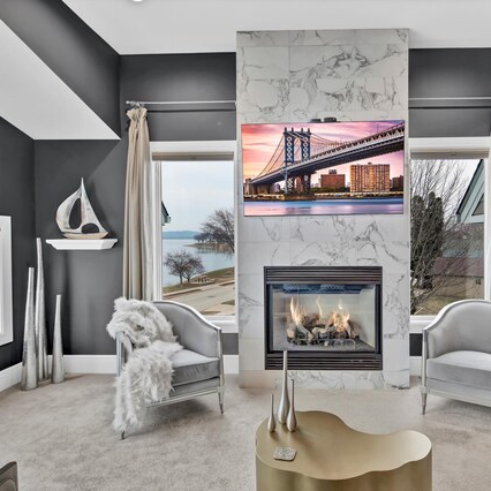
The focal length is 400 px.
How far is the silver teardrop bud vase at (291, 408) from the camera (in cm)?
203.2
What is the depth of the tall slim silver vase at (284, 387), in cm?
207.6
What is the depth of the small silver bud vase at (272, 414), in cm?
202.5
